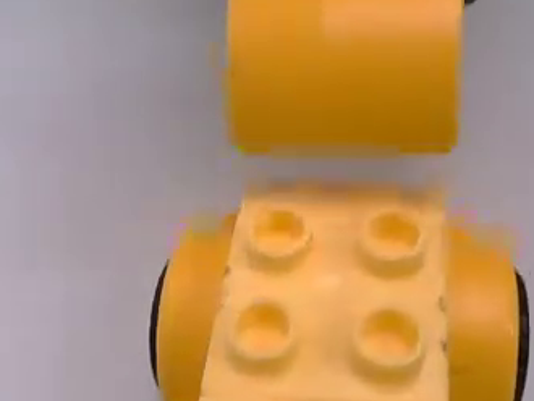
Tapping the curved yellow block at (481, 274) on its right edge sends it which way, away from the centre or toward the centre of the image?
Answer:
Toward the centre.
If this photo were mirrored left-to-right, would the curved yellow block at (481, 274) appear on the right or left of the studded yellow plastic block at (334, 314)?
Answer:
Left.
